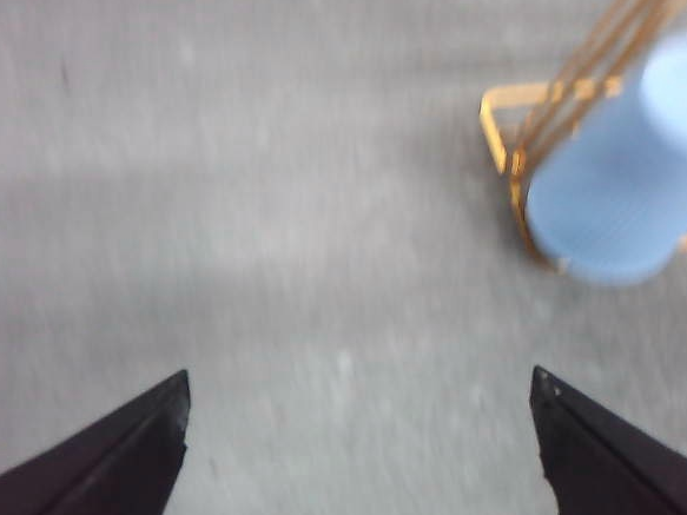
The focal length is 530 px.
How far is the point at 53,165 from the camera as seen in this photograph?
0.326 meters

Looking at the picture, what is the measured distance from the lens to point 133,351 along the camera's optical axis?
0.293 m

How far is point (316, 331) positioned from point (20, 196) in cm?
18.8

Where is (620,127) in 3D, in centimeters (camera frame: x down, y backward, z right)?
(-5.4, -22.1, 11.6)

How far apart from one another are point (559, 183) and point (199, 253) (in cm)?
20.3

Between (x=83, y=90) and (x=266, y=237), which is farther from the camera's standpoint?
(x=83, y=90)

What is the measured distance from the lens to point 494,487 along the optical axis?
0.285 m

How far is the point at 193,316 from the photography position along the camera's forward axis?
30.2cm

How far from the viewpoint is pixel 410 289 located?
1.052 feet

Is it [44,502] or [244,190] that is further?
[244,190]

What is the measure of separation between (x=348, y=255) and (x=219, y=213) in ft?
0.267

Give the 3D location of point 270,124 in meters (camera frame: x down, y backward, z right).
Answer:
(-0.087, -0.351, -0.048)

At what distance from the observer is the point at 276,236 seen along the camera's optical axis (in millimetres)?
324

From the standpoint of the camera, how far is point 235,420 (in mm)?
286

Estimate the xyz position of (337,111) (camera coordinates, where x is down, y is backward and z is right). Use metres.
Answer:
(-0.098, -0.360, -0.004)

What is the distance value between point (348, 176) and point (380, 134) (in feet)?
0.127

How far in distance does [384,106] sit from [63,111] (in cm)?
20.4

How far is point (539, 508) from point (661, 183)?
179mm

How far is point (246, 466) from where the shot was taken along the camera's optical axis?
278 mm

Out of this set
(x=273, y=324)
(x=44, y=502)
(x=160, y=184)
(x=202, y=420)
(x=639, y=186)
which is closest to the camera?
(x=44, y=502)

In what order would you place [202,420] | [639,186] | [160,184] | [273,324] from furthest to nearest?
[160,184] → [273,324] → [202,420] → [639,186]

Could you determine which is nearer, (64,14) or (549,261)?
(549,261)

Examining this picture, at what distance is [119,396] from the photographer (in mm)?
284
